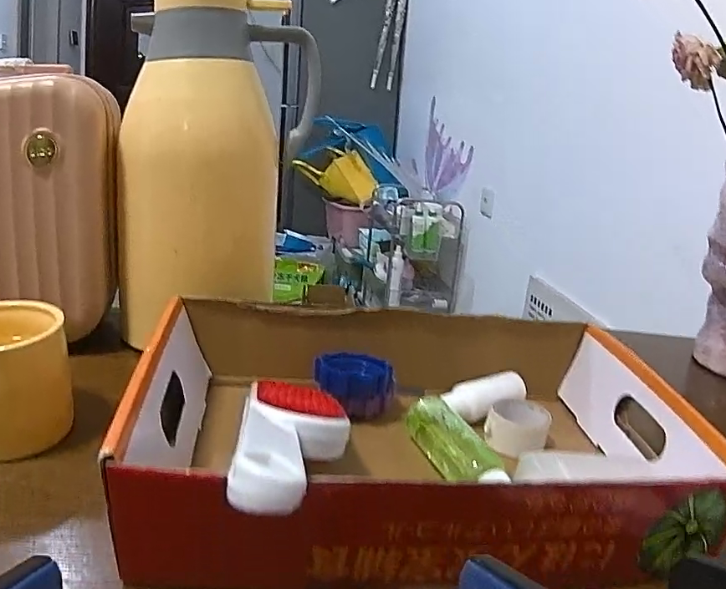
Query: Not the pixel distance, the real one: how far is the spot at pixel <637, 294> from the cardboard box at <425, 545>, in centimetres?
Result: 108.6 cm
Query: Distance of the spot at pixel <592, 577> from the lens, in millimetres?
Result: 280 mm
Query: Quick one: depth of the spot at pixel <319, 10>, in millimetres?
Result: 2814 mm
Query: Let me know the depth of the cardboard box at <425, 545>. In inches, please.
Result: 10.0 in
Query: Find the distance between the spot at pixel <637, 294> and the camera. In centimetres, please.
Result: 119.4 cm
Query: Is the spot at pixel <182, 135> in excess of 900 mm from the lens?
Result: no
